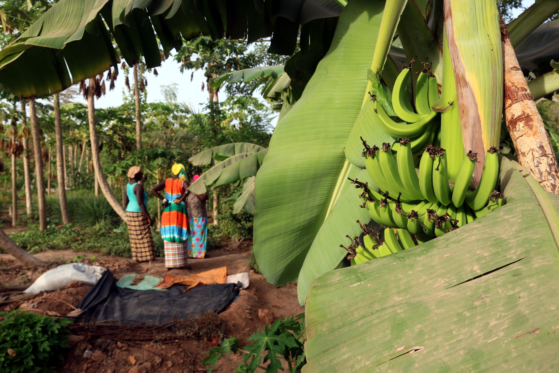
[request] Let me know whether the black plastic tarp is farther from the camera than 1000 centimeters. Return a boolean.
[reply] false
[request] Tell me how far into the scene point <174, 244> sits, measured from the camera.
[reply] 620 centimeters
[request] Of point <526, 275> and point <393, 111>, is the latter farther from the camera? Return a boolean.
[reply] true
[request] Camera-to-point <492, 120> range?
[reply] 187 centimeters
